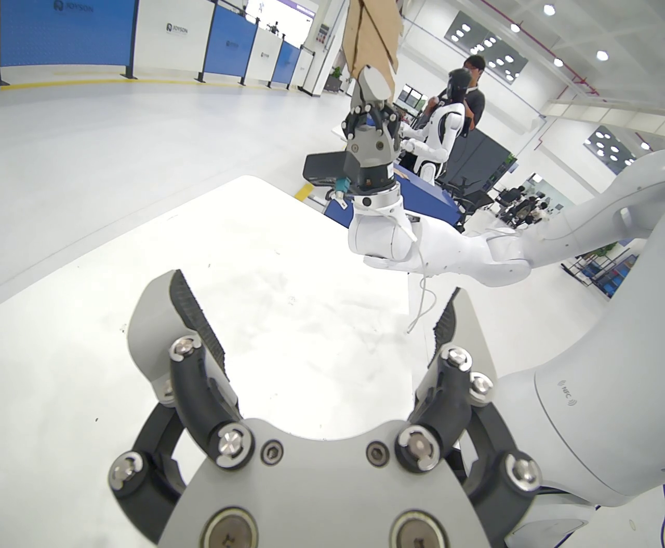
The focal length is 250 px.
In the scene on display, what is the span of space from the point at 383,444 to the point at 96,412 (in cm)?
33.4

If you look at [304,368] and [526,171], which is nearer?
[304,368]

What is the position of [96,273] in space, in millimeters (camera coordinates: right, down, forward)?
(-336, -10, 351)

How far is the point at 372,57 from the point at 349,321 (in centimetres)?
42.6

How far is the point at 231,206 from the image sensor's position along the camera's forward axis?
621 millimetres

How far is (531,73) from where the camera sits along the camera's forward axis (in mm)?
5212

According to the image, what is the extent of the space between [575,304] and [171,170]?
652.5 cm

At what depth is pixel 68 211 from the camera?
4.020 ft

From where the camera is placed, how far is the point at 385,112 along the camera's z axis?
0.312m

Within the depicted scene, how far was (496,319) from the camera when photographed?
2.691 m

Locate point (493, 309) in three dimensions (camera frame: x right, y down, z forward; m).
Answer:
(1.981, 0.334, 2.848)

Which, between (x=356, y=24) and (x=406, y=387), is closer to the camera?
(x=356, y=24)

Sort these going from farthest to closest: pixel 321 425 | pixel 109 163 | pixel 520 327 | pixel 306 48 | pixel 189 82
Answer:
pixel 306 48, pixel 189 82, pixel 520 327, pixel 109 163, pixel 321 425

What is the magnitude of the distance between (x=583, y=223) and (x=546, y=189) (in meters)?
7.427

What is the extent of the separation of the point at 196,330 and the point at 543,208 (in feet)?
25.025

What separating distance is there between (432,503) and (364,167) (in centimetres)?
37.5

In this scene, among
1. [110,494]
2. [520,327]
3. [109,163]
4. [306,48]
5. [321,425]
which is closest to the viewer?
[110,494]

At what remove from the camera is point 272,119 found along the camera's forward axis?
4.070 m

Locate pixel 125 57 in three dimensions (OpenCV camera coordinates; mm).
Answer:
(-2326, -2613, 2633)

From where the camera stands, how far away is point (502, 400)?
1.338ft

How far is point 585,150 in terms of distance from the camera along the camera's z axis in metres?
5.162

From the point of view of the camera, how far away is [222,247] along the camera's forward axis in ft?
1.664

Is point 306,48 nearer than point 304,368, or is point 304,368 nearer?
point 304,368
